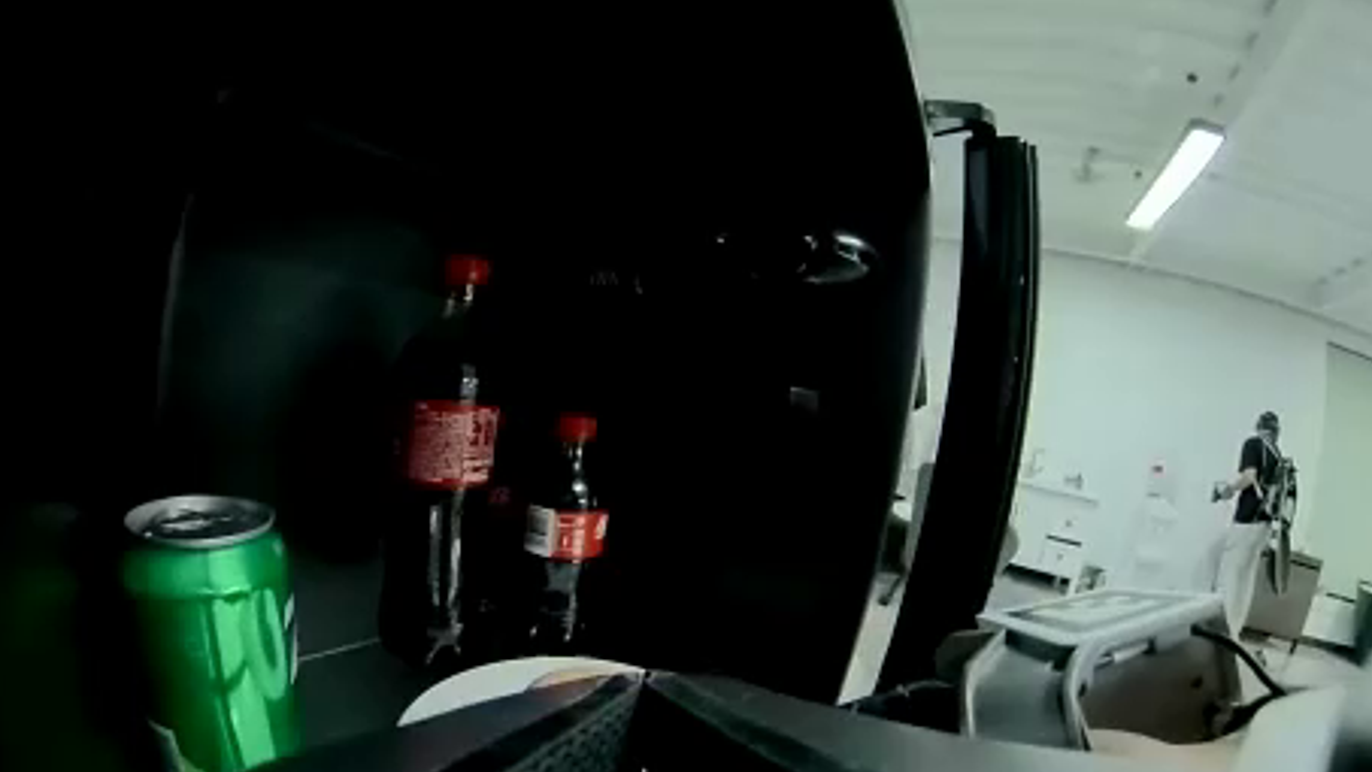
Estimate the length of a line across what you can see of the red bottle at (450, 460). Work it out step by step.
Physical size ≈ 5.0 cm
Endpoints: (397, 456), (490, 463)
Apparent size = sqrt((490 - 397)^2 + (463 - 456)^2) = 93 px
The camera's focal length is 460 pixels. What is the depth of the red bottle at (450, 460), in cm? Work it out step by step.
Distance from the camera = focal length * physical size / apparent size = 460 * 5.0 / 93 = 24.7 cm
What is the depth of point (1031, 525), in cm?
282.1
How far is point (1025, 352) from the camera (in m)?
0.210
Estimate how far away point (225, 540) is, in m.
0.119
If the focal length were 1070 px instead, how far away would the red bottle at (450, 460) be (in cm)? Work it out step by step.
Distance from the camera = focal length * physical size / apparent size = 1070 * 5.0 / 93 = 57.5 cm
